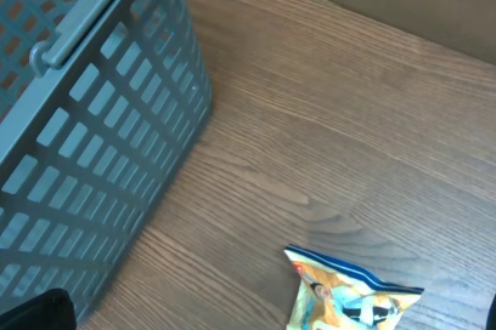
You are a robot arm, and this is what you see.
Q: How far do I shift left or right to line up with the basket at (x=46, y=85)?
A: I'd say 12.7cm left.
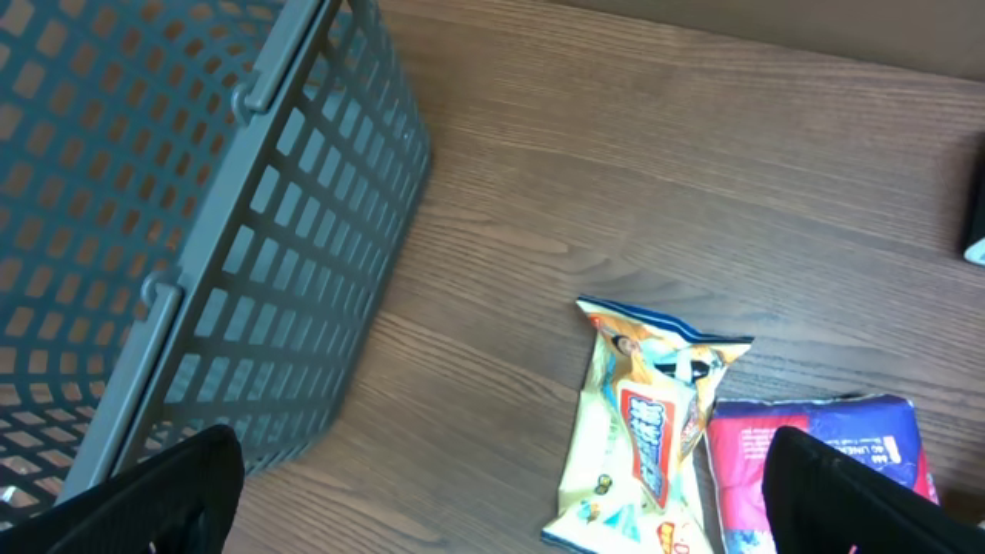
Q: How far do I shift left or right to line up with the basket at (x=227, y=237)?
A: I'd say 12.7cm left.
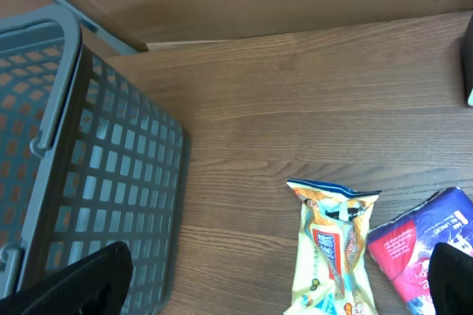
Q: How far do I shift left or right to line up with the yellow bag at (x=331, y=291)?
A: I'd say 7.7cm right.
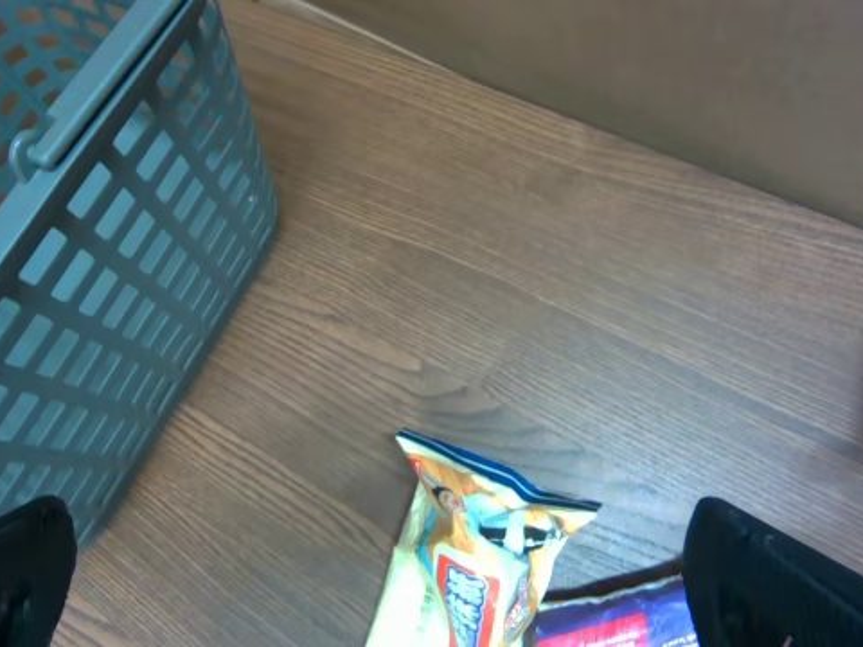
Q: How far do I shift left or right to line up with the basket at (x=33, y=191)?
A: I'd say 12.7cm left.
